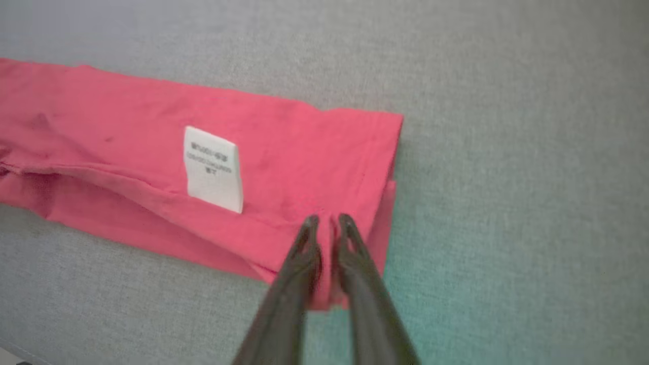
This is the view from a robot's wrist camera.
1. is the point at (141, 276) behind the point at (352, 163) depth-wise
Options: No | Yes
Yes
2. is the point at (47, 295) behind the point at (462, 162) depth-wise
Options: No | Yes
Yes
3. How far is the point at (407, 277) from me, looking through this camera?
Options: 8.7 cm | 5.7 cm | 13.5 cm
13.5 cm
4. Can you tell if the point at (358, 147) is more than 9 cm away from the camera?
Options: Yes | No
Yes
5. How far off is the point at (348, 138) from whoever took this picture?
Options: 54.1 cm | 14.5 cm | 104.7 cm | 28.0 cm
14.5 cm
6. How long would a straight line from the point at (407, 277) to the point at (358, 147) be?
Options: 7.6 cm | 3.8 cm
7.6 cm
